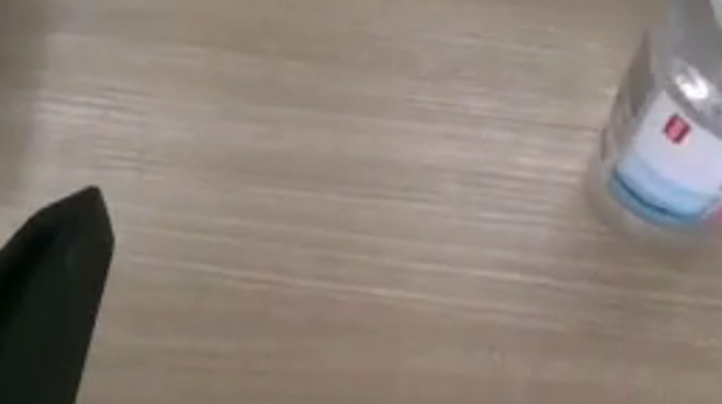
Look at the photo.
**Question:** How far does the point at 507,164 sit from the point at 532,245 in m? Leave out the unit.
**Answer:** 0.04

**Question:** distance from camera to the point at 481,402 in m? Leave out the unit.
**Answer:** 0.36

**Question:** What's the distance to the point at 265,18 from the camera position in m? Leave out the unit.
**Answer:** 0.42

